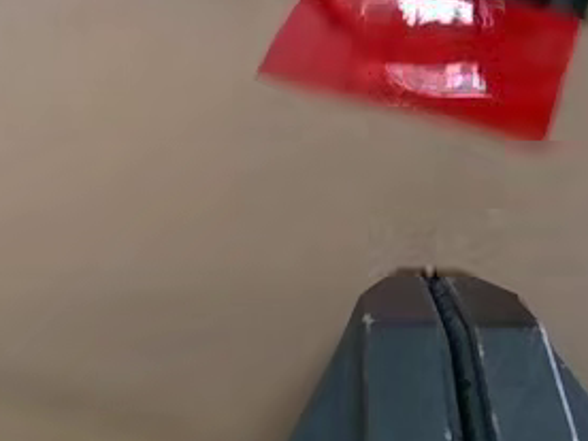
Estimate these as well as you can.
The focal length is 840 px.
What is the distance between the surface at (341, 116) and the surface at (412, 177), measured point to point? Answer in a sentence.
distance from the surface at (341, 116) to the surface at (412, 177) is roughly 1.5 cm

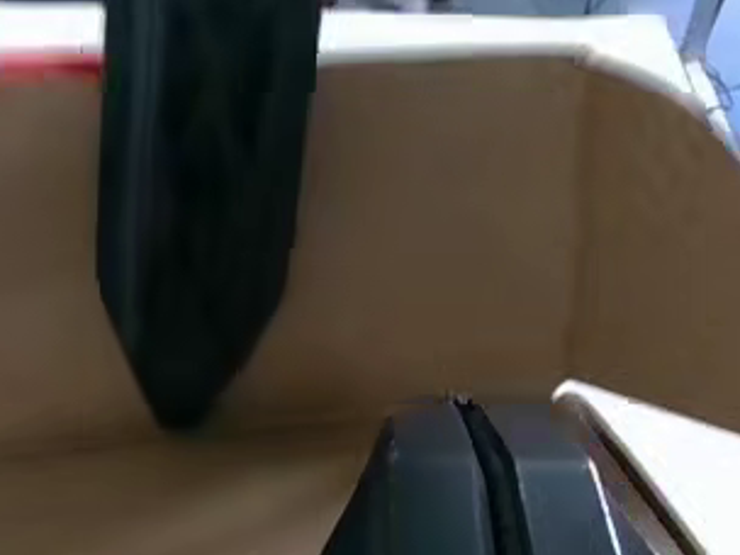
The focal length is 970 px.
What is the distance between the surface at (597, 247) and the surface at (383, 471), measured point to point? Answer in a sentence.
distance from the surface at (597, 247) to the surface at (383, 471) is roughly 12.1 cm

